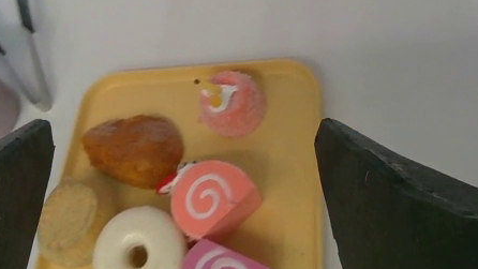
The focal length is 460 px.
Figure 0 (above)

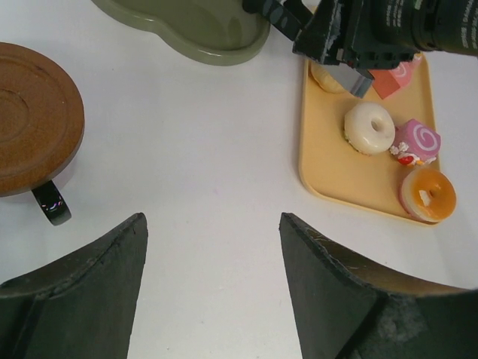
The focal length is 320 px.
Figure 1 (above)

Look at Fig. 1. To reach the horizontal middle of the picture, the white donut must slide left.
